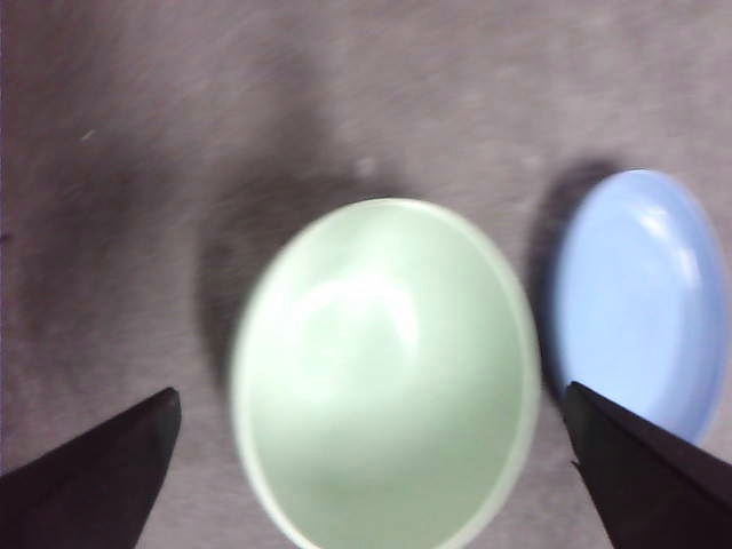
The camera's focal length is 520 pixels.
If we only count the gripper's forward direction, how far is the blue plate seen at (x=639, y=296) from the fingertips?
About 9.4 inches
Distance of the green bowl seen at (x=382, y=371) from the lens?
About 9.9 inches
How should I move, left or right, to get my gripper in line with the blue plate seen at (x=639, y=296)?
Right
The green bowl seen at (x=382, y=371) sideways from the fingers: how far?
0.1 inches right
